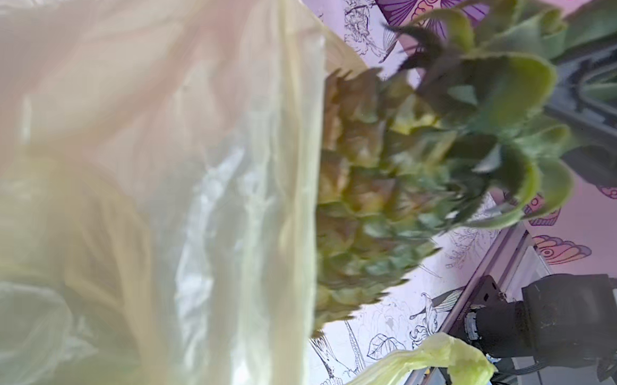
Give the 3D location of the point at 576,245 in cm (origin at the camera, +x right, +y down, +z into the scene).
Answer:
(46.1, 9.5, 70.4)

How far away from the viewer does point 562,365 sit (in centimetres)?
42.6

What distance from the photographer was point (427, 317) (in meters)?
0.474

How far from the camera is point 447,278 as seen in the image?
533mm

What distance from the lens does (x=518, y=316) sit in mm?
462

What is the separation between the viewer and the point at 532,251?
2.385 ft

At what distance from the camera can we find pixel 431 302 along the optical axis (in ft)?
1.608

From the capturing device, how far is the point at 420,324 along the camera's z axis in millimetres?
460

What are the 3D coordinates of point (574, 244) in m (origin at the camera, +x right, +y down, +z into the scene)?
(0.458, 0.093, 0.706)

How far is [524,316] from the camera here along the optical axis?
0.455 meters

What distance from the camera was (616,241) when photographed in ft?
2.204

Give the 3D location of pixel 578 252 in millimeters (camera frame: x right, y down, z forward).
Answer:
(465, 106, 705)
